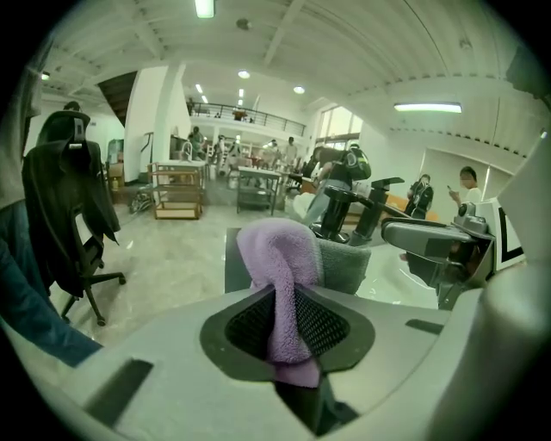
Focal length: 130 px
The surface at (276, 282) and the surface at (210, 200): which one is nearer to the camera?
That's the surface at (276, 282).
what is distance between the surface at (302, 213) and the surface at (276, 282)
Around 183.8 cm, point to point.
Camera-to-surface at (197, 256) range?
About 116.0 cm from the camera.
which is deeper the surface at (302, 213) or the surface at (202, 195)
Probably the surface at (202, 195).
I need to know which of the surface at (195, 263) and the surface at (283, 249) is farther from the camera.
The surface at (195, 263).
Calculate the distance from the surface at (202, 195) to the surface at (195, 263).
About 160.1 cm, straight-line.
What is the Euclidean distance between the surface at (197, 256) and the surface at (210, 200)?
About 148.8 cm apart.
